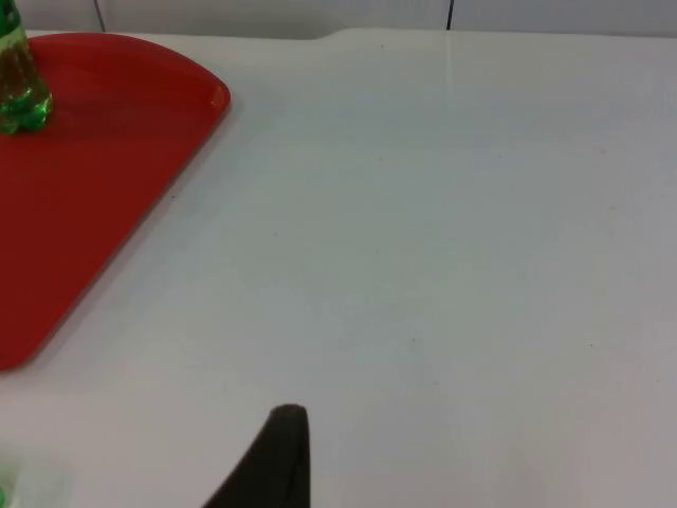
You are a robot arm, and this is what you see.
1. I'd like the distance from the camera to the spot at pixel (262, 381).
The spot at pixel (262, 381) sits about 43.7 centimetres away.
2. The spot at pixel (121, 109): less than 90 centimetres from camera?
Yes.
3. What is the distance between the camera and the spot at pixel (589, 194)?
Its depth is about 55.1 centimetres.
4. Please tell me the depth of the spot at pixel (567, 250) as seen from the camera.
About 51.1 centimetres from the camera.
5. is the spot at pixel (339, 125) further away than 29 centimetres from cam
Yes.
